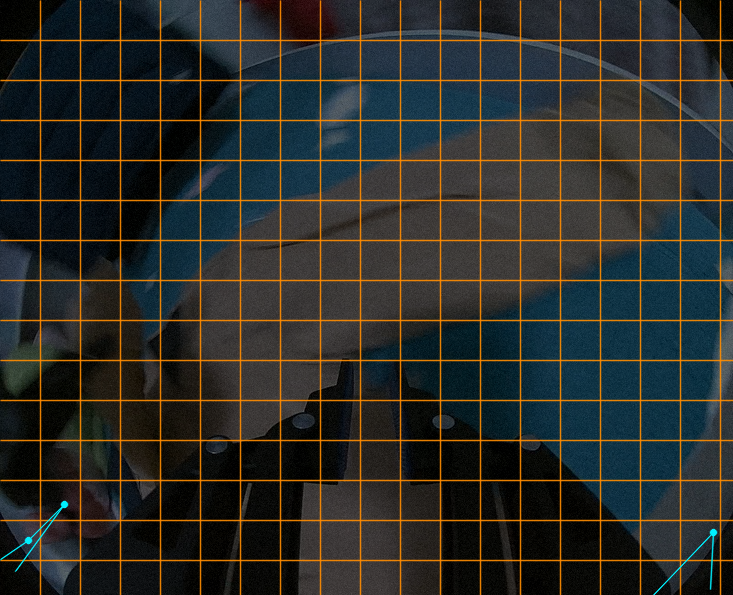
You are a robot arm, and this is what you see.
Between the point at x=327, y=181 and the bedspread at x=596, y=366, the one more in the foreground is the bedspread at x=596, y=366.
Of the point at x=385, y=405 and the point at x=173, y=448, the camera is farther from the point at x=173, y=448.
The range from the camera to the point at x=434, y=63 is 9.4 inches.
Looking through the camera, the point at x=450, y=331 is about 8.3 inches away.
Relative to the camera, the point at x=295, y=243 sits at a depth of 10.8 inches.
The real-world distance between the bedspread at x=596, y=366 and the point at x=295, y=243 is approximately 11.4 inches.
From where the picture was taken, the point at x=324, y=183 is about 13.1 inches away.
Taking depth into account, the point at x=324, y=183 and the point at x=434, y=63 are 8.2 inches apart.
